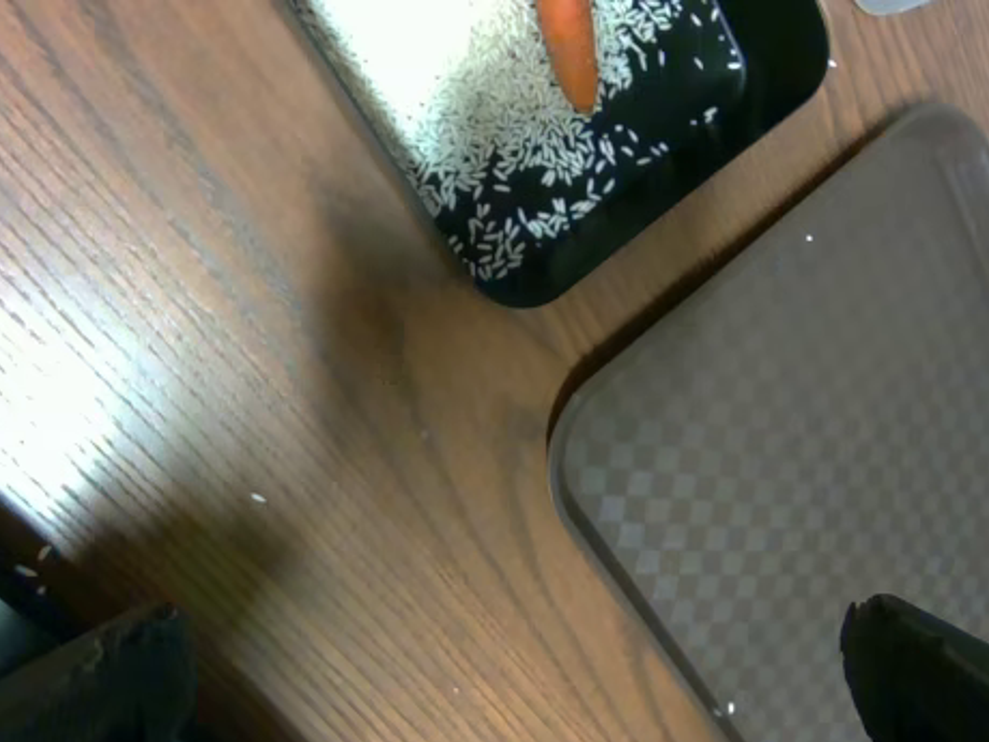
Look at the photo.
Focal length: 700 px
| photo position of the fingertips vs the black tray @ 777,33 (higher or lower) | lower |
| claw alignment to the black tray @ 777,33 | 11.4 cm right, then 7.8 cm up |
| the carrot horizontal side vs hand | right |
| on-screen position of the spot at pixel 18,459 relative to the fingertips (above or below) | above |
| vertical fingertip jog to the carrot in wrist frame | 7.1 cm up |
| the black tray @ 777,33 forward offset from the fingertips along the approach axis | 26.5 cm |
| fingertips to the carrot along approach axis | 23.6 cm |
